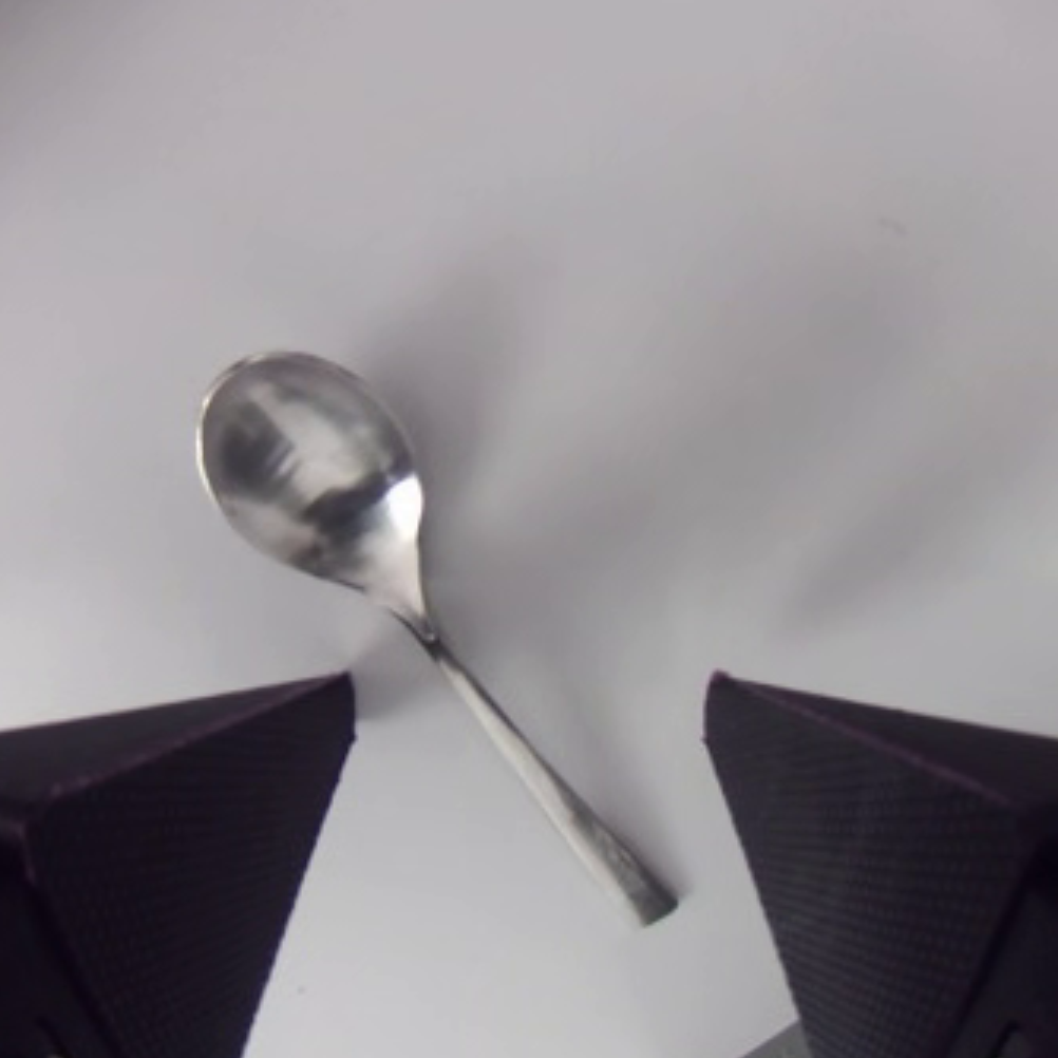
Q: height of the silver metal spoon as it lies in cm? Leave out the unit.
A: 1.5
